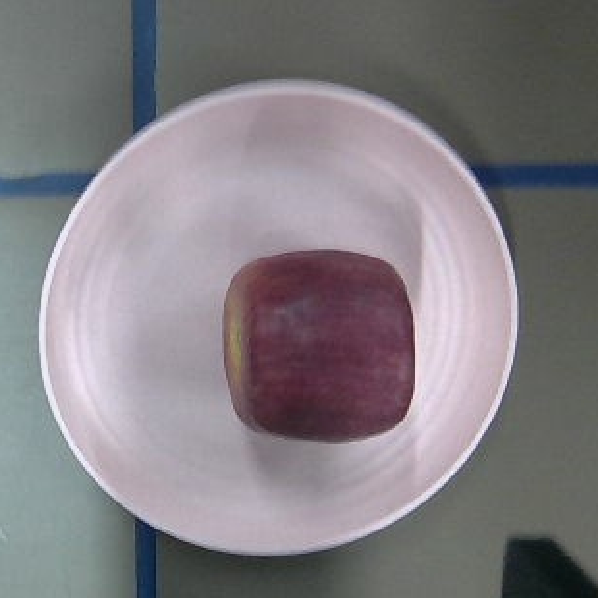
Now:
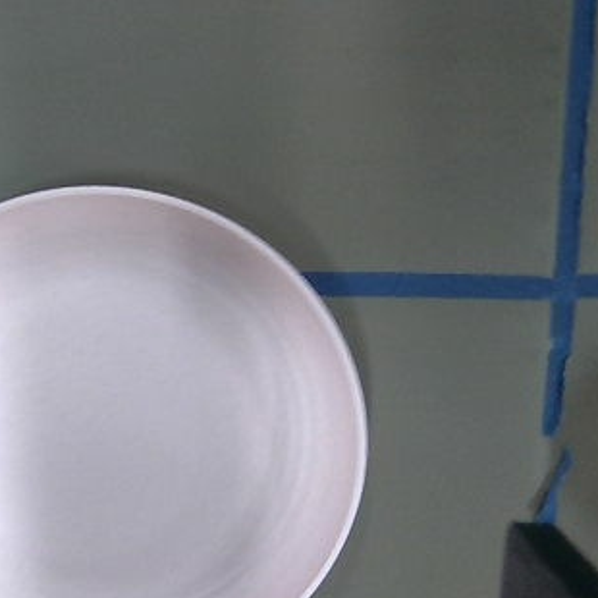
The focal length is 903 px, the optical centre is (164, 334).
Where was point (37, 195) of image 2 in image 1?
[226, 96]
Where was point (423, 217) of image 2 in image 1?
[574, 111]
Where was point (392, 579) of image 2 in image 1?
[530, 450]
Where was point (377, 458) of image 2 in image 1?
[521, 339]
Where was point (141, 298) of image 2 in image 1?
[312, 193]
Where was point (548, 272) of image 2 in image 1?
out of view
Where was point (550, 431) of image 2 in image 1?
out of view
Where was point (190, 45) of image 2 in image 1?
out of view
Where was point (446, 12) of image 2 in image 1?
out of view
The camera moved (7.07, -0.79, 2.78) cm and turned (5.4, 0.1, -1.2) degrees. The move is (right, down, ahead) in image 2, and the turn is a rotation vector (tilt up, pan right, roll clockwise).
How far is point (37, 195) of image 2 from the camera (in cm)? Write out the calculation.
Match in image 1: (226, 96)
Lens distortion: small
With the camera's turn undone = (226, 96) rotated by (-5.4, -0.1, 1.2) degrees = (227, 186)
Disparity in x = 227 - 37 = 190 px
Pixels from centre = 227 - 164 = 63 px
Depth = (focal length * move right - pixels from centre * move ahead) / disparity = (903 * 7.07 - 63 * 2.78) / 190 = (6384.21 - 175.14) / 190 = 6209.07 / 190 = 32.7 cm
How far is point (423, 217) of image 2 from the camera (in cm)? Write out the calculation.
Match in image 1: (574, 111)
Lens distortion: small
With the camera's turn undone = (574, 111) rotated by (-5.4, -0.1, 1.2) degrees = (568, 208)
Disparity in x = 568 - 423 = 145 px
Pixels from centre = 568 - 164 = 404 px
Depth = (focal length * move right - pixels from centre * move ahead) / disparity = (903 * 7.07 - 404 * 2.78) / 145 = (6384.21 - 1123.12) / 145 = 5261.09 / 145 = 36.3 cm
